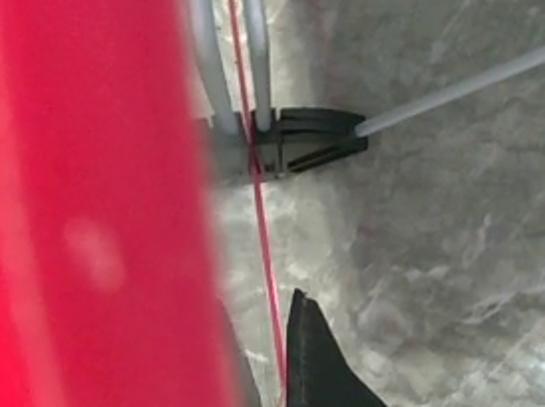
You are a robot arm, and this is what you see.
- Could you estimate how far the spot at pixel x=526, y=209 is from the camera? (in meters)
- Around 0.241 meters.
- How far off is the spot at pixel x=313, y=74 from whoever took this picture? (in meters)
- Roughly 0.310 meters from the viewpoint.
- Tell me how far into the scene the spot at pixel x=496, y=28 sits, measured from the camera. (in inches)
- Around 9.8 inches.
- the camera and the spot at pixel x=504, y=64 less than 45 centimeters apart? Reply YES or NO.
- YES.
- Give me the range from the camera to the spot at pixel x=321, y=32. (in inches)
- Estimated at 12.0 inches.
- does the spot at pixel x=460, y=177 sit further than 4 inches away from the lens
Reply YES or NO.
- YES.
